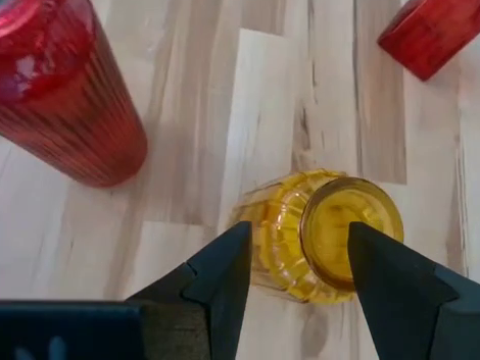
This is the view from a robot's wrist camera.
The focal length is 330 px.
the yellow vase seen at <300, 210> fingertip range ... 0.01 metres
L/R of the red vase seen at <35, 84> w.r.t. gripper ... left
